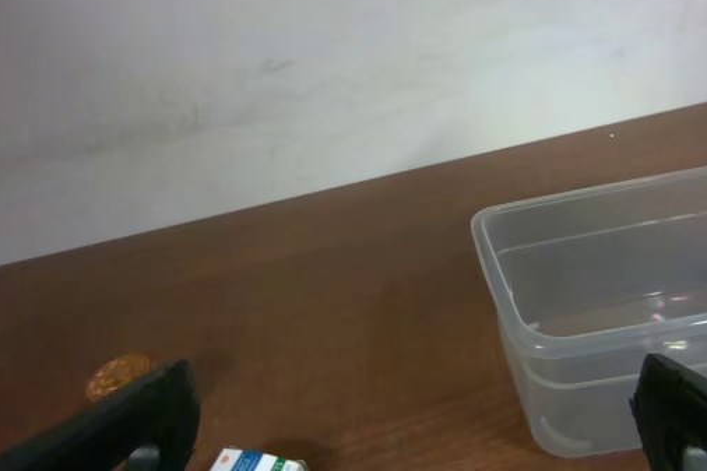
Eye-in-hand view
is the container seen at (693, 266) left of the jaws
No.

fingertips to the container, forward component along the gripper's axis only, in inches?
9

